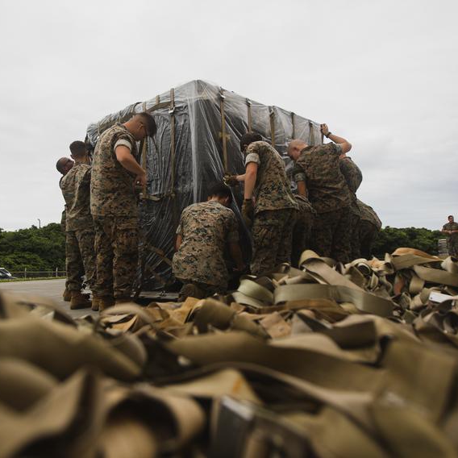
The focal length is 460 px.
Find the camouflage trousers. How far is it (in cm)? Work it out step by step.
Position in the image: (115, 256)
Endpoints: (113, 297), (117, 216)
Span in the image = √((117 − 113)² + (297 − 216)²) = 81 px
Actual span ≈ 75.1 cm
Depth = focal length × actual span / span in the image = 460 × 75.1 / 81 = 426.5 cm
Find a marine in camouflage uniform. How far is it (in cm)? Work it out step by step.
Position in the image: (118, 207)
Endpoints: (108, 306), (126, 122)
Span in the image = √((126 − 108)² + (306 − 122)²) = 185 px
Actual span ≈ 172.1 cm
Depth = focal length × actual span / span in the image = 460 × 172.1 / 185 = 427.9 cm
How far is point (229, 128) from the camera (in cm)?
567.2
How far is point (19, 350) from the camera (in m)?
1.388
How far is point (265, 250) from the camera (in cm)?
456.1
